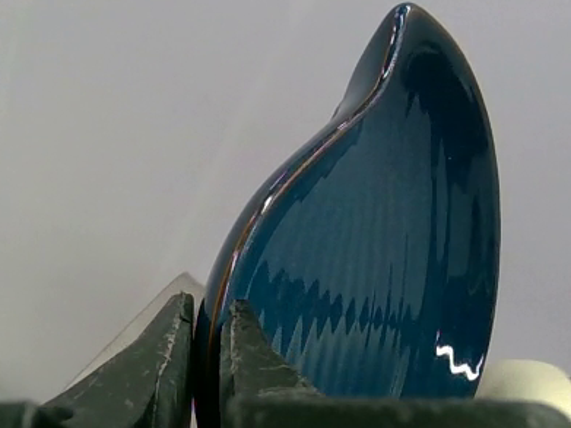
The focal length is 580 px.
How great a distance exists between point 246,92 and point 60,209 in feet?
0.671

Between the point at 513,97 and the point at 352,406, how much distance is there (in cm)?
38.9

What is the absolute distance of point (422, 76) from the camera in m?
0.179

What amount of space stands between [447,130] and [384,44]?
0.052 m

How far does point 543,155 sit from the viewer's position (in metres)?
0.397

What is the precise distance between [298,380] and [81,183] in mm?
432

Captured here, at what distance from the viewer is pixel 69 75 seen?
0.441 metres

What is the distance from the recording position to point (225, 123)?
434mm

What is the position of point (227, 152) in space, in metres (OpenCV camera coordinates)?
(-0.045, -0.047, 0.443)

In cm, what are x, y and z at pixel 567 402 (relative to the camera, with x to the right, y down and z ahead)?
(10.4, 7.0, 21.7)

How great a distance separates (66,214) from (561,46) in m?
0.398

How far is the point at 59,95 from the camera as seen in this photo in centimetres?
45.0

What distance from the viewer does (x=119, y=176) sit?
1.543ft

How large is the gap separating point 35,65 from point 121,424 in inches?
17.33

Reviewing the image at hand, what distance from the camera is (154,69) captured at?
427 millimetres

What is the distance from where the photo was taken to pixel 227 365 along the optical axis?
0.095 metres

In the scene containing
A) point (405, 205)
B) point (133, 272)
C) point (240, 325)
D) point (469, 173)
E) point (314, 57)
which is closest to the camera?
point (240, 325)

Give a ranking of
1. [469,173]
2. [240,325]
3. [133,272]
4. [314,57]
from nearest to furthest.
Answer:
[240,325], [469,173], [314,57], [133,272]

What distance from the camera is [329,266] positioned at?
0.545 feet

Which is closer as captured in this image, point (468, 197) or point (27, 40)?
point (468, 197)

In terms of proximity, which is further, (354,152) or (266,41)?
(266,41)

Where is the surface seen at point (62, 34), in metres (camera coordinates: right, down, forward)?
(-0.170, -0.136, 0.428)

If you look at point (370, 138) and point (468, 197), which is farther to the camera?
point (468, 197)
